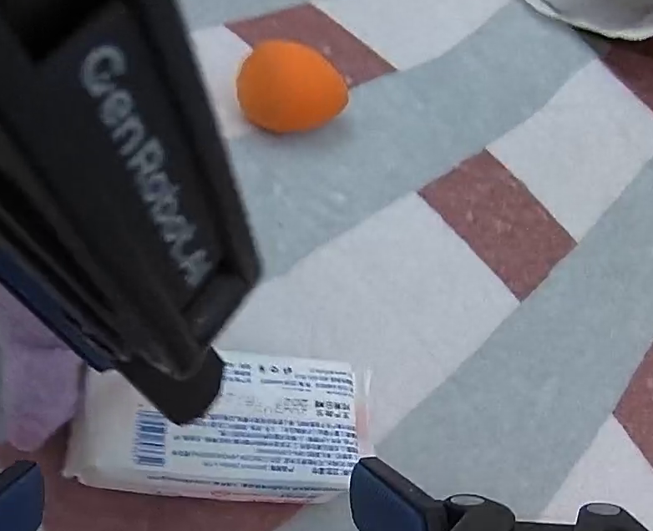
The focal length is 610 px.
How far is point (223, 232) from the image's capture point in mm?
66

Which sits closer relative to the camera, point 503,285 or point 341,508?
point 341,508

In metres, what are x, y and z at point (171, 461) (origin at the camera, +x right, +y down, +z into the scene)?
(-0.040, 0.052, 0.155)

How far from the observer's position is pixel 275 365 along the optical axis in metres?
0.183

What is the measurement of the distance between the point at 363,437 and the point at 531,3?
1.046 ft

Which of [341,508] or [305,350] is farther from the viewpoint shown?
[305,350]

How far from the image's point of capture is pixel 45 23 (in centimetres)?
3.7

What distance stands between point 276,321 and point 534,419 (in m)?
0.110

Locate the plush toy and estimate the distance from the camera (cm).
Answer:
[35,380], 15.4 cm

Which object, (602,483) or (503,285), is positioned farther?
(503,285)

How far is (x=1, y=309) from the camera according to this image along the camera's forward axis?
0.154m

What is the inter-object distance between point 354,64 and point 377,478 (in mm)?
255

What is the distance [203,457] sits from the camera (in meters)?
0.159

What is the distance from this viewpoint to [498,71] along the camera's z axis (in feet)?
1.180

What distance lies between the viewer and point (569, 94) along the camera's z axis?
358 millimetres

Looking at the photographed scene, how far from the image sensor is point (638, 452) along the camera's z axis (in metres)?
0.245

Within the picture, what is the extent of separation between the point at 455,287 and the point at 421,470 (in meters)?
0.082

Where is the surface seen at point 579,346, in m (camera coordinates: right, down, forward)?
(0.116, 0.033, 0.266)

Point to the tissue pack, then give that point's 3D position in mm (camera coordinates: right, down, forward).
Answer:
(244, 430), at (-22, 46, 167)

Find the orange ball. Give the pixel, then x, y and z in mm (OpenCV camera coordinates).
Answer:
[290, 87], at (-13, -74, 252)
